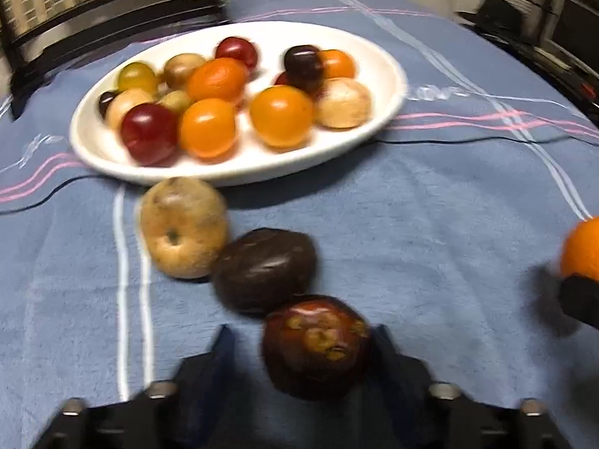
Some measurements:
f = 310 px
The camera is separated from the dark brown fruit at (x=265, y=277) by 11 cm.
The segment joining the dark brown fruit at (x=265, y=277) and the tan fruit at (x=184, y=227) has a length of 4 cm.
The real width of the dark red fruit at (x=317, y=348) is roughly 4 cm.
